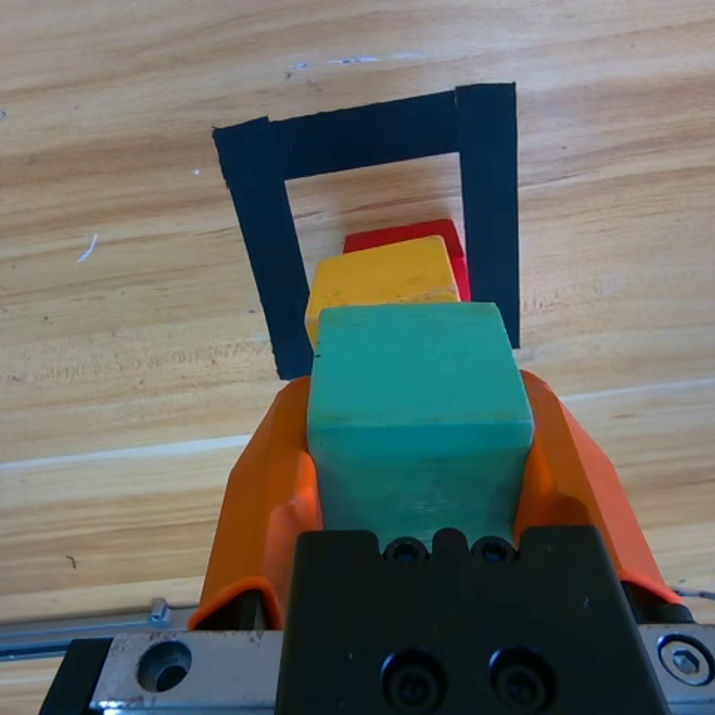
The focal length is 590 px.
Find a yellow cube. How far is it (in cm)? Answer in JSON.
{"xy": [410, 271], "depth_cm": 15.7}
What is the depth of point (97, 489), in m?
0.29
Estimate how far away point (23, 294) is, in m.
0.23
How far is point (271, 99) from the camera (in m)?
0.19
